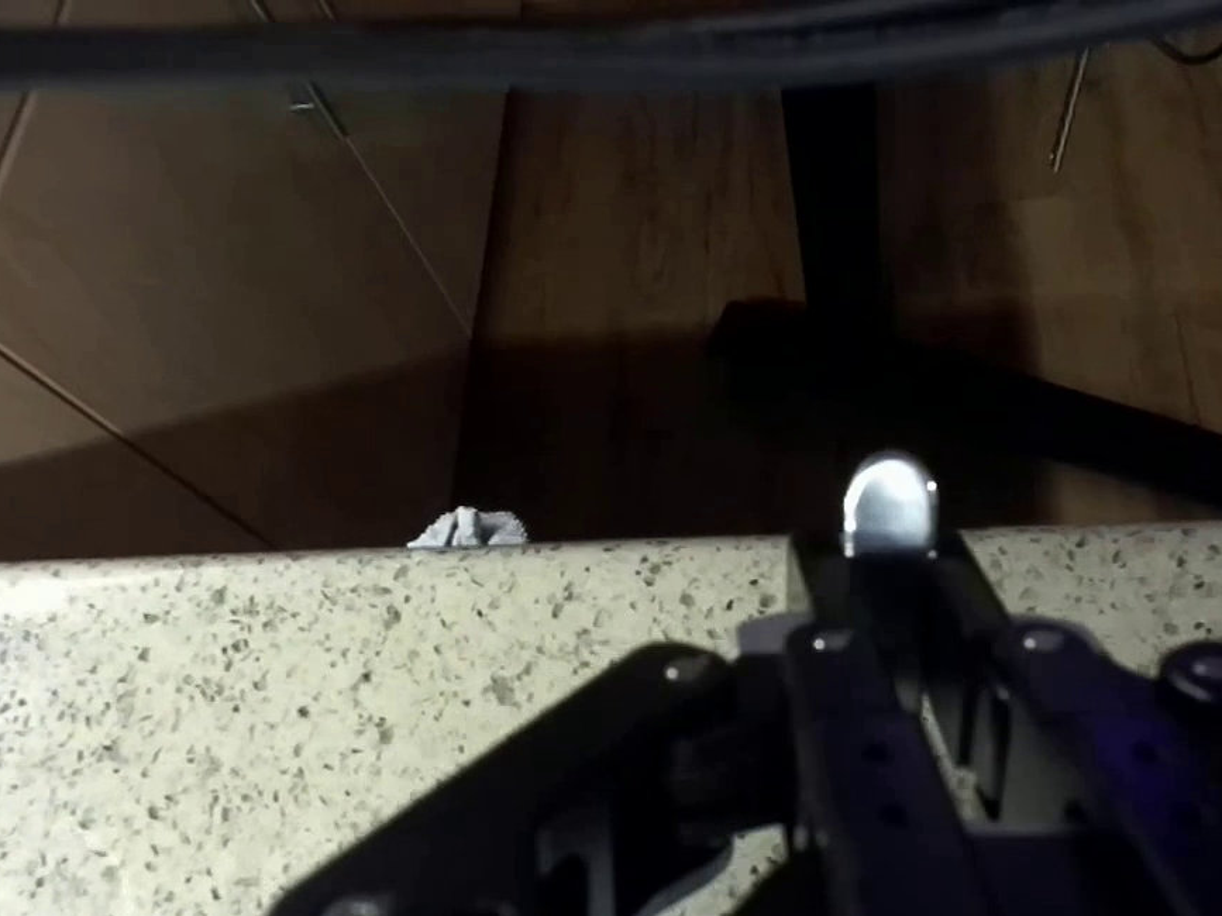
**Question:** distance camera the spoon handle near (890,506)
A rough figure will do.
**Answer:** It's 0.16 m away.

